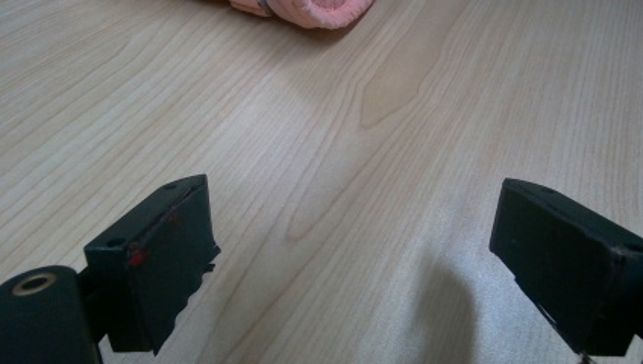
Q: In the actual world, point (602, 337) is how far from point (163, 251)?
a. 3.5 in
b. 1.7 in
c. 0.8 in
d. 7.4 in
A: a
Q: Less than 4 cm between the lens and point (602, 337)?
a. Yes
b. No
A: b
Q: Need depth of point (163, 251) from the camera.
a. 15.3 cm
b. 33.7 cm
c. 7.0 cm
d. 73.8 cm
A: c
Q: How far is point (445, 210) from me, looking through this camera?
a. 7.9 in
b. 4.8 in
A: b
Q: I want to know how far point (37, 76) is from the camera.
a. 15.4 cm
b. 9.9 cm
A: a
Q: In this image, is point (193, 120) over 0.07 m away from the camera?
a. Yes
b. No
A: a
